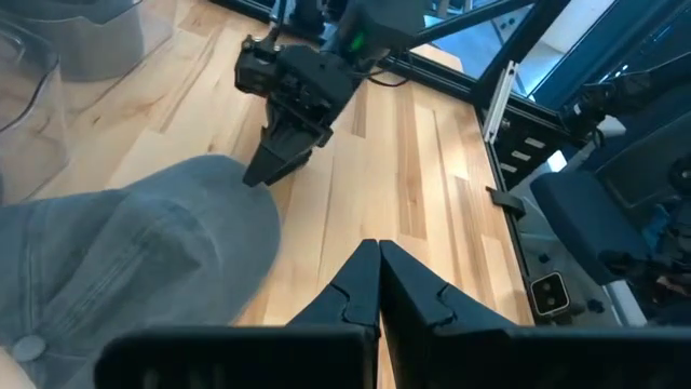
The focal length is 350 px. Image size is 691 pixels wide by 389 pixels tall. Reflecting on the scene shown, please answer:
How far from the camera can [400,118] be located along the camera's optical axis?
593 mm

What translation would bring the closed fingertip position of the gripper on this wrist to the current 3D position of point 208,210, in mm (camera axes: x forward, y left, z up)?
(203, 135, 8)

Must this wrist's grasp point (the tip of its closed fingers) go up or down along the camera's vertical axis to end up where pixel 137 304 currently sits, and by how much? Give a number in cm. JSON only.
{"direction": "down", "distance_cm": 5.6}

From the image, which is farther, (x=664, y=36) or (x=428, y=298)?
(x=664, y=36)

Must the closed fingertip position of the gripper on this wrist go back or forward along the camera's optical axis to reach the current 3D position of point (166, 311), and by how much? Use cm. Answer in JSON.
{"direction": "forward", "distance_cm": 13.8}

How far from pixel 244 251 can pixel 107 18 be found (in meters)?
0.303

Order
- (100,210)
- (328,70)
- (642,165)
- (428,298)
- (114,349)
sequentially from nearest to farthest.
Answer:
(114,349), (428,298), (100,210), (328,70), (642,165)

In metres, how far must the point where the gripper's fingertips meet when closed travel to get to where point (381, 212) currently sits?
0.342

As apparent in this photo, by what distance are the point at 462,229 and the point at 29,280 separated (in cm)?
45.0

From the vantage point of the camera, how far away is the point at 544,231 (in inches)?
63.88

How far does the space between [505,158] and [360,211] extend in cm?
52.2

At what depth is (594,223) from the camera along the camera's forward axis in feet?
4.720

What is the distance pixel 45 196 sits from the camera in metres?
0.316

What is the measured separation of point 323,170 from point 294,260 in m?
0.136

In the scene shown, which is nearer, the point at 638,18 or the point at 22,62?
the point at 22,62

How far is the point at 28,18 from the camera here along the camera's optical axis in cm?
28.8

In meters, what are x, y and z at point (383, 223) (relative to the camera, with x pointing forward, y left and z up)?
(0.440, -0.045, -0.032)

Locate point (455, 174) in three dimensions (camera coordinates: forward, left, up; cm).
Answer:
(55.5, -17.0, 3.7)

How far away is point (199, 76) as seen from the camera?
1.560 ft

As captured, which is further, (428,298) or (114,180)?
(114,180)

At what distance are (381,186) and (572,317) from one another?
0.279 meters

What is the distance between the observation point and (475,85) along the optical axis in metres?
0.702

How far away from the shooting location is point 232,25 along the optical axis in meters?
0.578

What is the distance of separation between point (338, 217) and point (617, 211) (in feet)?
5.515

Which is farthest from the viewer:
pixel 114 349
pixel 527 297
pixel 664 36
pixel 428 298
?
pixel 664 36

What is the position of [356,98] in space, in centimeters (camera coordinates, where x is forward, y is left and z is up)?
(57.8, -1.4, 16.3)

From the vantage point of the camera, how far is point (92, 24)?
355mm
